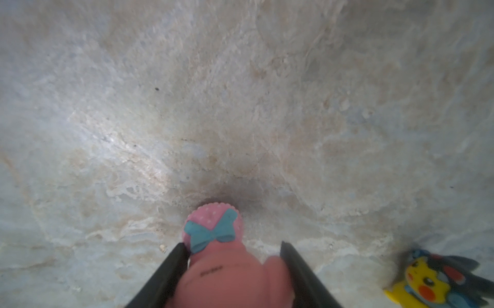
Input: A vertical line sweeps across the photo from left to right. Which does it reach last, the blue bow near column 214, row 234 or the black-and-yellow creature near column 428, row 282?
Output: the black-and-yellow creature
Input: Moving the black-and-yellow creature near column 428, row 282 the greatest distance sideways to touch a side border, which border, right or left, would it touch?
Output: left
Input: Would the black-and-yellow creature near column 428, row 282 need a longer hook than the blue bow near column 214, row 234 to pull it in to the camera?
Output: yes
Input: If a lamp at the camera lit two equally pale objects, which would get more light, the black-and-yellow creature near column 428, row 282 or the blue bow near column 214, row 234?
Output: the blue bow
